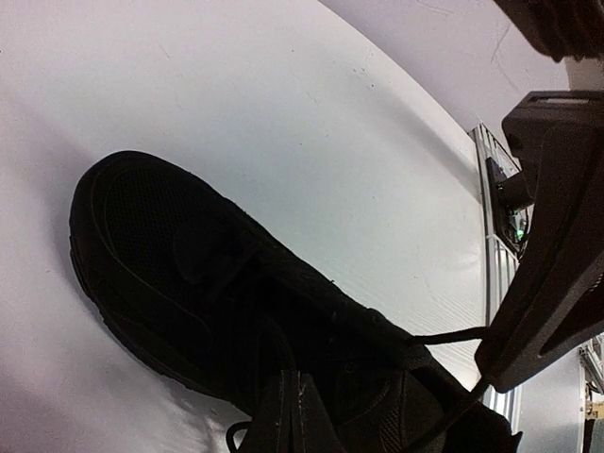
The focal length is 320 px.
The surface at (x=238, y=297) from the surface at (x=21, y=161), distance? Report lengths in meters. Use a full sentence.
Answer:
A straight line from the surface at (x=238, y=297) to the surface at (x=21, y=161) would be 0.173 m long.
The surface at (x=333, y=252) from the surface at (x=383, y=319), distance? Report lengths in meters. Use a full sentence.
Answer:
A straight line from the surface at (x=333, y=252) to the surface at (x=383, y=319) would be 0.133 m long.
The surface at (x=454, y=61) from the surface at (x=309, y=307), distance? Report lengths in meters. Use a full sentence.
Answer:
A straight line from the surface at (x=454, y=61) to the surface at (x=309, y=307) would be 0.588 m long.
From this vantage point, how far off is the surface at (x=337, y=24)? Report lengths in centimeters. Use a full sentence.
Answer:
Measured from the camera, the surface at (x=337, y=24) is 47.1 cm away.
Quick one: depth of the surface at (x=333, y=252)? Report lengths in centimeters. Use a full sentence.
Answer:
The camera is separated from the surface at (x=333, y=252) by 25.8 cm.
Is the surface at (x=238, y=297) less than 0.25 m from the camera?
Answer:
yes
